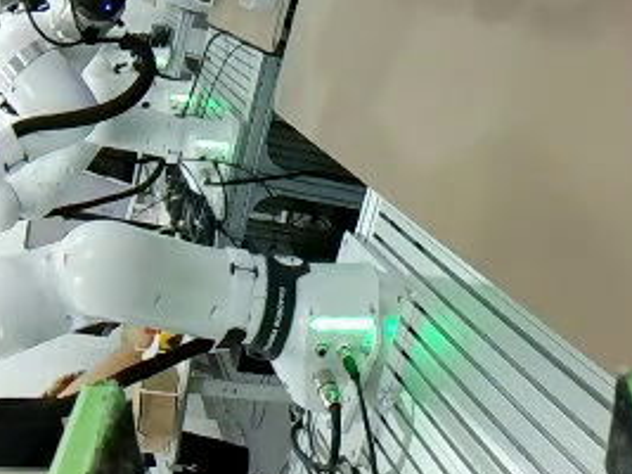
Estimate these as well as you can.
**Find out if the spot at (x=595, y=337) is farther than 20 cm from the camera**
Yep.

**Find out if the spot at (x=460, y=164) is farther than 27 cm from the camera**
Yep.

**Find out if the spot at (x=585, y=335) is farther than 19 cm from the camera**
Yep.

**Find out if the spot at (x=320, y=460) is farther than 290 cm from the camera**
Nope.

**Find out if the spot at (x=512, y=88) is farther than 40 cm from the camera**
Yep.

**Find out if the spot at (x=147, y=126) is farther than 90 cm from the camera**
Yep.

